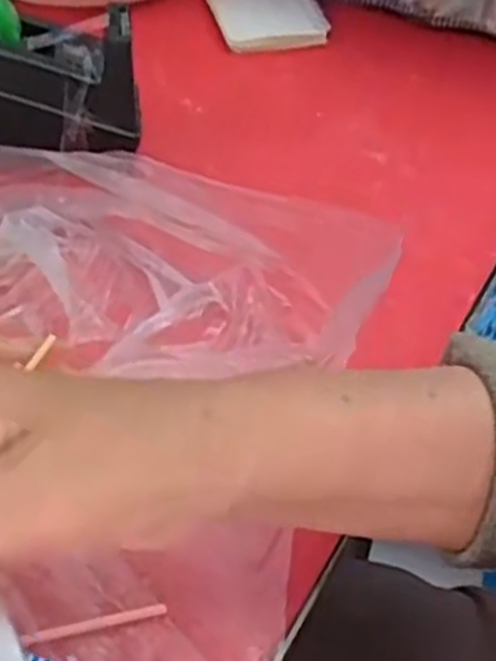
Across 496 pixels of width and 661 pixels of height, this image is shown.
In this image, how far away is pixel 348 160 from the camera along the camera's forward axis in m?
0.565

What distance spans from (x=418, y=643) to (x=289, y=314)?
17.4 cm

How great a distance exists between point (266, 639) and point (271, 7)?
1.648 feet

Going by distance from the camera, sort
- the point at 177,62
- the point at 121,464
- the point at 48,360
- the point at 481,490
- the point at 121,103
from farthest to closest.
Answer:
the point at 177,62
the point at 121,103
the point at 48,360
the point at 481,490
the point at 121,464

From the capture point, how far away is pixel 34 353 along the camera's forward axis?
0.397m

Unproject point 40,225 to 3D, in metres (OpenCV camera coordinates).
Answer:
(-0.114, -0.058, 0.456)

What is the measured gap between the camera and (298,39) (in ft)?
2.164

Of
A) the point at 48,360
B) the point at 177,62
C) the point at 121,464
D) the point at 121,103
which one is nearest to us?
the point at 121,464

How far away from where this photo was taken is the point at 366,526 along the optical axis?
0.286m

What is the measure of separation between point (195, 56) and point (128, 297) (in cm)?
26.5

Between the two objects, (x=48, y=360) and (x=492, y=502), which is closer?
(x=492, y=502)

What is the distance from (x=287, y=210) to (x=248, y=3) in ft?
1.045

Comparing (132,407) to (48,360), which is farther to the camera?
(48,360)

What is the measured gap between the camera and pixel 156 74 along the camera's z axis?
0.603m

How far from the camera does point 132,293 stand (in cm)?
42.9

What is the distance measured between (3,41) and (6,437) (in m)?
0.326

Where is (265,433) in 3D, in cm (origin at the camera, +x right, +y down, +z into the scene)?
(0.5, 3.0, 24.3)

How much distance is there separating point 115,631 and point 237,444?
13.0 cm

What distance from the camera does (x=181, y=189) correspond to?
454 mm

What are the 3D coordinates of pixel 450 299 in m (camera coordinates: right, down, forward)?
(0.112, -0.017, 0.483)

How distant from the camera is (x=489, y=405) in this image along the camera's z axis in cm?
28.3

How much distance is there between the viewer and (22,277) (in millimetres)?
428
